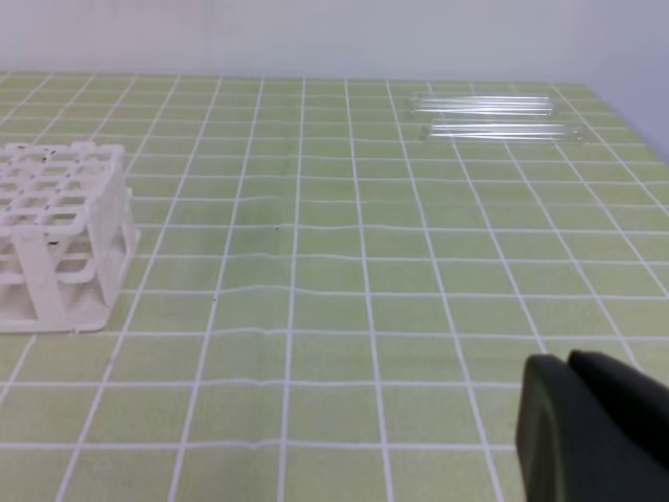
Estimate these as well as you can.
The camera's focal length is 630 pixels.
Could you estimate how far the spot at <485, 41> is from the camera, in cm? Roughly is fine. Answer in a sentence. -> The spot at <485, 41> sits 73 centimetres from the camera.
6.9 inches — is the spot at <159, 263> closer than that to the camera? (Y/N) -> N
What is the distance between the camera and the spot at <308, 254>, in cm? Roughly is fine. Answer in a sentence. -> The estimated depth of the spot at <308, 254> from the camera is 43 centimetres.
